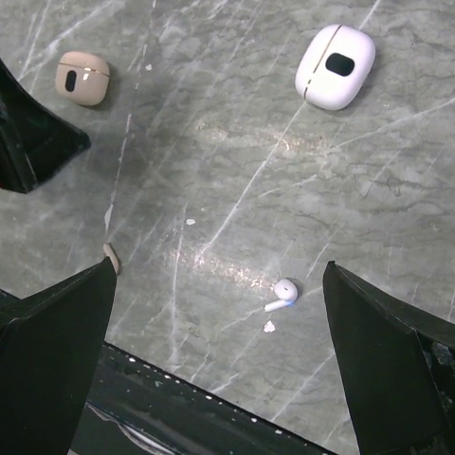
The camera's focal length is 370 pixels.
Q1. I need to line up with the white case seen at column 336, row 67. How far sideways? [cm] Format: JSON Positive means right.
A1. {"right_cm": 7.3}

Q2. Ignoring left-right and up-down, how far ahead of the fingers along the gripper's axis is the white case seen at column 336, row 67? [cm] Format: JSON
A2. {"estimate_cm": 15.5}

